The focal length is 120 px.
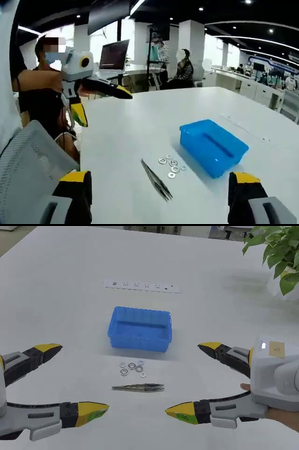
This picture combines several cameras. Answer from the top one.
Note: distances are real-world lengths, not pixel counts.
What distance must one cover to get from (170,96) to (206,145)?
1.491ft

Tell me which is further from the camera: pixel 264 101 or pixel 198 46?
pixel 198 46

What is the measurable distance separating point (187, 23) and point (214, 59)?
224.3 centimetres

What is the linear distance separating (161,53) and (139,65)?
1378mm

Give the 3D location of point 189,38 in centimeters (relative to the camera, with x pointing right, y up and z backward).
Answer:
(130.6, 257.5, -353.8)

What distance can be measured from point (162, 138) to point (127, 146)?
108mm

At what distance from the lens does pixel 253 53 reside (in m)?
4.334

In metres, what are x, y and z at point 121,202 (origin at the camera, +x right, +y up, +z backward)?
(-0.056, -0.165, -0.178)

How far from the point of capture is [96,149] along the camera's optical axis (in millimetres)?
310

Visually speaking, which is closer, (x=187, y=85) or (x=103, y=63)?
(x=103, y=63)

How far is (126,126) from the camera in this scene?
42.5cm

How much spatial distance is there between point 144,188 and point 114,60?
85.8cm

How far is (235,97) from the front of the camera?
2.563ft

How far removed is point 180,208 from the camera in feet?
0.542

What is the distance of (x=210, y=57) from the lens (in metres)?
4.601

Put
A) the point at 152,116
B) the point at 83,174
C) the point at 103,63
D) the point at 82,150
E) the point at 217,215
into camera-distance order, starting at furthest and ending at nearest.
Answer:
the point at 103,63 → the point at 152,116 → the point at 82,150 → the point at 217,215 → the point at 83,174

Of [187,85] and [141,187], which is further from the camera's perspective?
[187,85]

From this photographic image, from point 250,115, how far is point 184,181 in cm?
57.7

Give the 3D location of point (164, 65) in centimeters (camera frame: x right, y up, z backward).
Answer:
(29.6, 97.7, -244.6)

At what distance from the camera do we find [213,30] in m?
3.758

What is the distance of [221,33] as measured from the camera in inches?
147.76

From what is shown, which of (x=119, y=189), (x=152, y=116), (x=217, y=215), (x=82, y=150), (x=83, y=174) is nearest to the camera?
(x=83, y=174)

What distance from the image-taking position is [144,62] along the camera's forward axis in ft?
14.147
